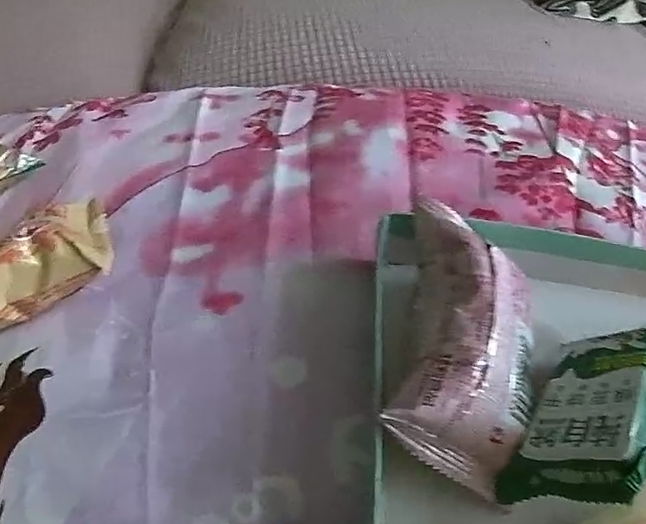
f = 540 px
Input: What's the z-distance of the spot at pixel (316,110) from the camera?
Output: Approximately 324 mm.
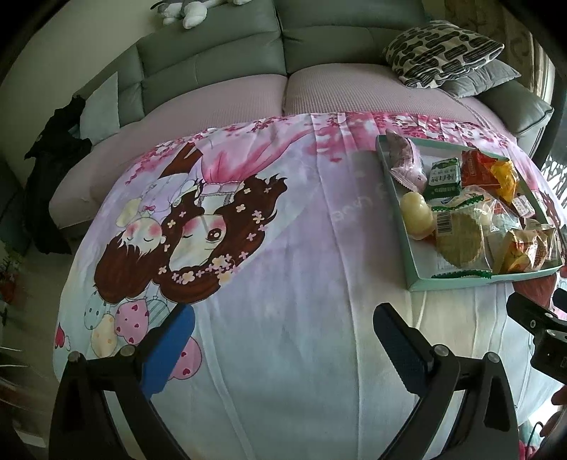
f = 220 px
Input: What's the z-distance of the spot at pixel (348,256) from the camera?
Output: Approximately 211 mm.
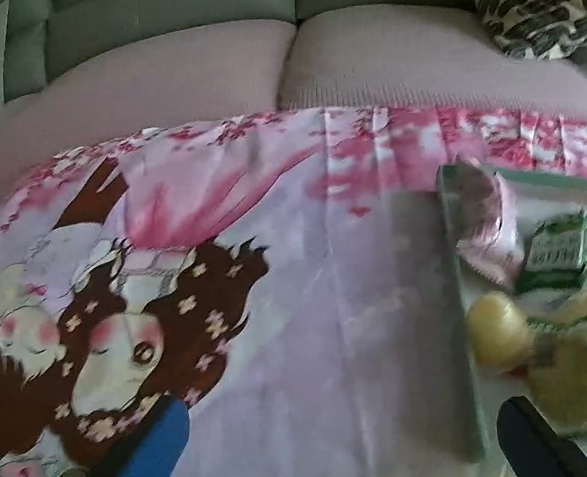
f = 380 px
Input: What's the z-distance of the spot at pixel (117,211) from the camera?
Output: Approximately 337 mm.
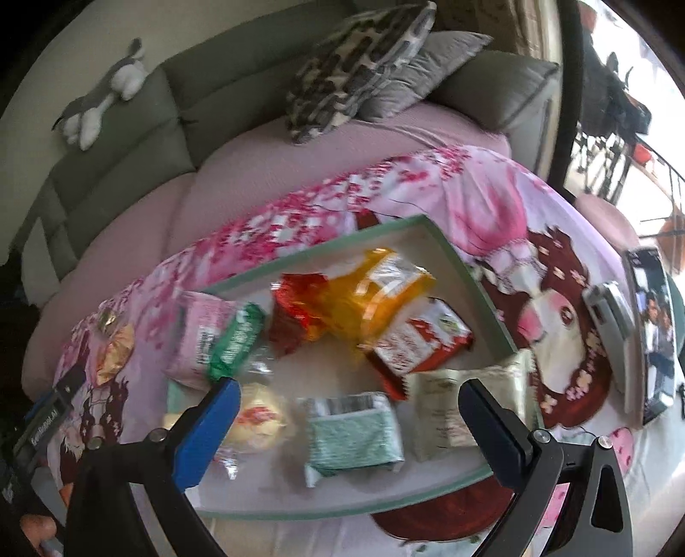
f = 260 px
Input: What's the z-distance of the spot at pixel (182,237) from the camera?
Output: Approximately 422 mm.
